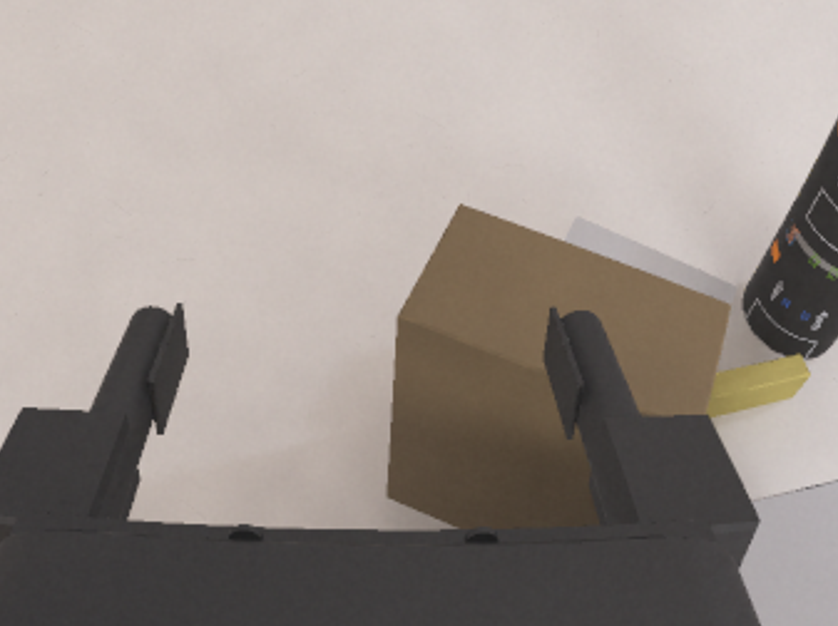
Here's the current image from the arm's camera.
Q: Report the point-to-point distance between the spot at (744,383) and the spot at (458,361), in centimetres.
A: About 17 cm
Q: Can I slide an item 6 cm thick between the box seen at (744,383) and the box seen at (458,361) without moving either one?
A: No
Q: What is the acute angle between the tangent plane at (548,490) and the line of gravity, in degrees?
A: About 0°
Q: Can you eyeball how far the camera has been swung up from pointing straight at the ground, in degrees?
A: About 35°
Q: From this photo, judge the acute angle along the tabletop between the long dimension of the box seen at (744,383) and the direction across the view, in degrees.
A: About 12°
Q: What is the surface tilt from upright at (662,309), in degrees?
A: About 90°
